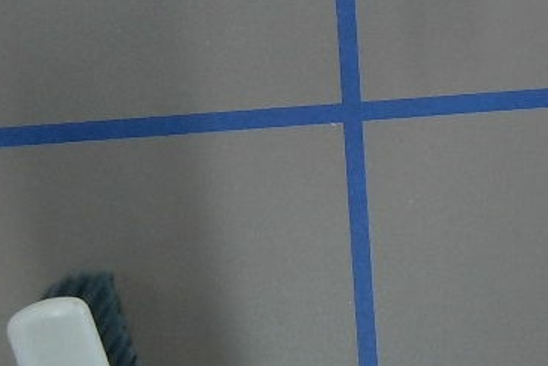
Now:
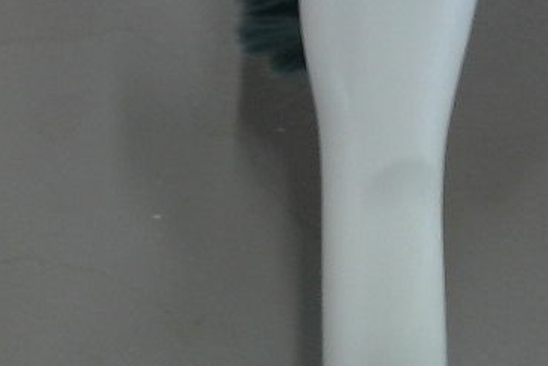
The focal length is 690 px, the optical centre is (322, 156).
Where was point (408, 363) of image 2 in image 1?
out of view
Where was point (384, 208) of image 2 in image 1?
out of view
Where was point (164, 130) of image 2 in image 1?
out of view
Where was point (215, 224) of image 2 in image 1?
out of view
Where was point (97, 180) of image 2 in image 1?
out of view
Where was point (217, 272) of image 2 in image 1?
out of view
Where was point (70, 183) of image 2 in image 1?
out of view
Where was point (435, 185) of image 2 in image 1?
out of view
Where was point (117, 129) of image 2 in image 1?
out of view
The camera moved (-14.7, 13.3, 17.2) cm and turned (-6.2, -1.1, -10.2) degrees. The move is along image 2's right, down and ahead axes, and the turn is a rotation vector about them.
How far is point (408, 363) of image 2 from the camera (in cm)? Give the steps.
Same point in image 1: out of view, so can't triangulate
Estimated depth ≈ 13.4 cm
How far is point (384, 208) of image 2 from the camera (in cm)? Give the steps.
Same point in image 1: out of view, so can't triangulate
Estimated depth ≈ 13.5 cm
